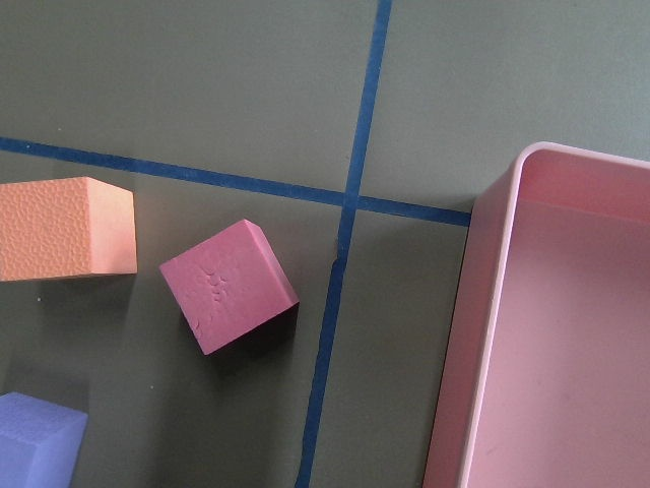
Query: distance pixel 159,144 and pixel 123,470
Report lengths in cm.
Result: Straight line: 24.0 cm.
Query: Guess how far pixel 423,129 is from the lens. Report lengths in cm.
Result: Pixel 423,129 sits about 34.4 cm away.
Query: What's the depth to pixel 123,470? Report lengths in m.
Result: Pixel 123,470 sits about 0.342 m away.
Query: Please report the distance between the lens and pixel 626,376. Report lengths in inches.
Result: Maybe 13.0 in.
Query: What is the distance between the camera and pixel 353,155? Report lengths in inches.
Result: Close to 13.6 in.
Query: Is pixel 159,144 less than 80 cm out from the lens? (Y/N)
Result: Y
